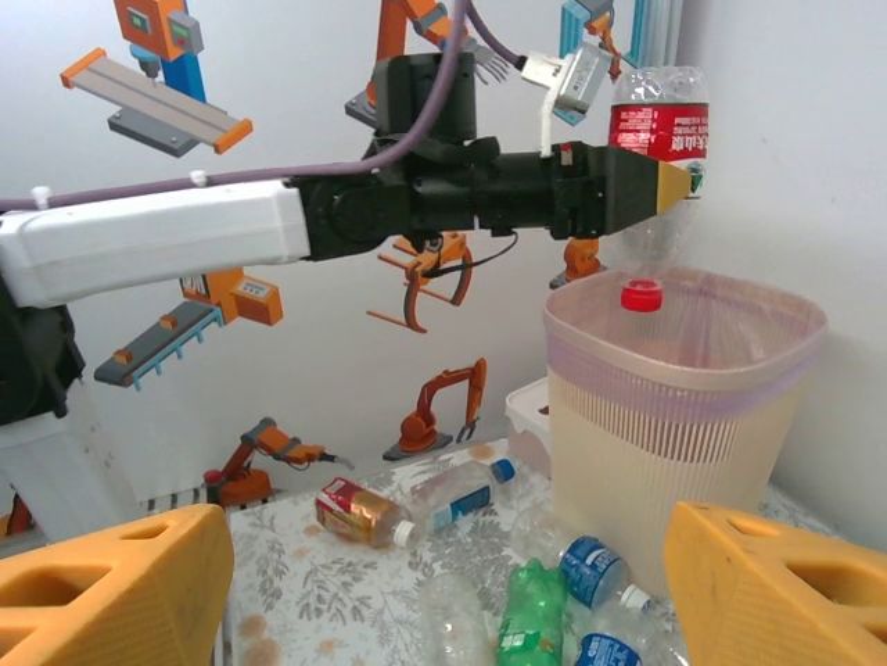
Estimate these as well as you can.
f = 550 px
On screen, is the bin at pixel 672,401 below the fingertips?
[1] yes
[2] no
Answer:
[2] no
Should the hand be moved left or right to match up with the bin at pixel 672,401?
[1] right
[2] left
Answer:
[1] right
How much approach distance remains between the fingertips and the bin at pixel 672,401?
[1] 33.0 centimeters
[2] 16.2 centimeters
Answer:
[1] 33.0 centimeters
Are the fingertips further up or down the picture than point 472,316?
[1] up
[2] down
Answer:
[2] down
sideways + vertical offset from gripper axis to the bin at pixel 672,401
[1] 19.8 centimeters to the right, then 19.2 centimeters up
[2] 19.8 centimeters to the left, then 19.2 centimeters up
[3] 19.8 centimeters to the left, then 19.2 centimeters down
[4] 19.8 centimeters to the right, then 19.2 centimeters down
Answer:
[4] 19.8 centimeters to the right, then 19.2 centimeters down
